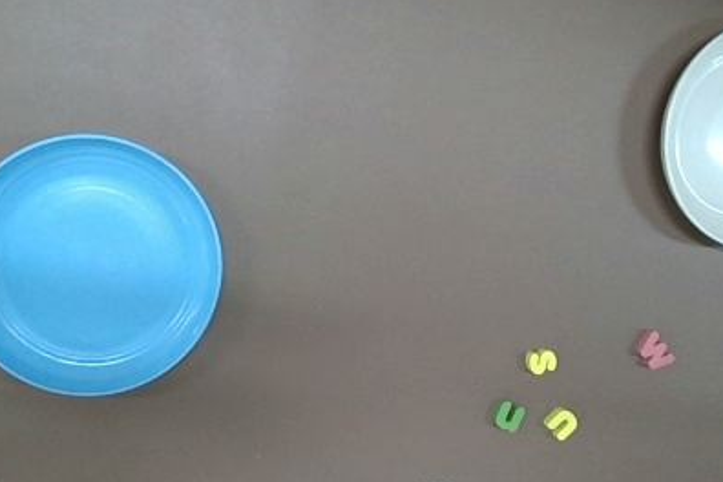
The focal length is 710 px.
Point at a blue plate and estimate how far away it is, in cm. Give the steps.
Pixel: (88, 260)
Edge pixels: (86, 136), (86, 395)
Apparent size = 395 - 136 = 259 px
Physical size ≈ 19.7 cm
Depth = focal length × physical size / apparent size = 710 × 19.7 / 259 = 54.0 cm
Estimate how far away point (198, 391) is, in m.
0.57
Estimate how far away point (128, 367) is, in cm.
54.9
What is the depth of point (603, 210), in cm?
60.5
